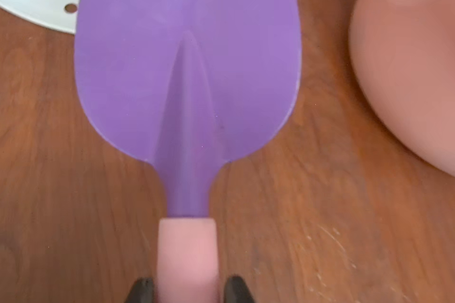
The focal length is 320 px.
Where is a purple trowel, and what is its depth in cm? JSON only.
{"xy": [186, 45], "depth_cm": 11.0}
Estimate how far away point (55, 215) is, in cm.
16.6
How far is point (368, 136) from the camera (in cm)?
20.8
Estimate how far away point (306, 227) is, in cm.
18.1
